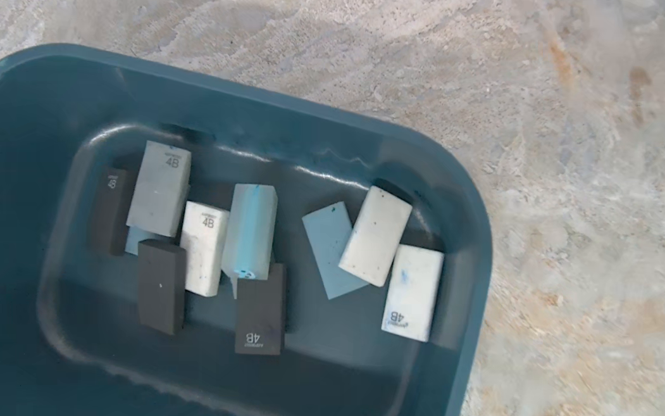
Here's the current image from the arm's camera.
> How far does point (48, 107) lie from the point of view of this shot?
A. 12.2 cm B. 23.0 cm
B
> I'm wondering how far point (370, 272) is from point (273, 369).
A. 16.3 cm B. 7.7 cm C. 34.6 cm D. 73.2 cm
B
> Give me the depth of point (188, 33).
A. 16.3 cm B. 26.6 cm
B
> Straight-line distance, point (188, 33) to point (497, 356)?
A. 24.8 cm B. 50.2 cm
A
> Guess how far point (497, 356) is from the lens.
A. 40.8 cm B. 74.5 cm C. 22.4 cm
C
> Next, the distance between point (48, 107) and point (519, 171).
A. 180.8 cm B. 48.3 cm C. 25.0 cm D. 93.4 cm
C
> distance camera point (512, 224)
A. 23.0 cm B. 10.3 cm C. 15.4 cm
A
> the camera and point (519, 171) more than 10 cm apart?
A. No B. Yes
B
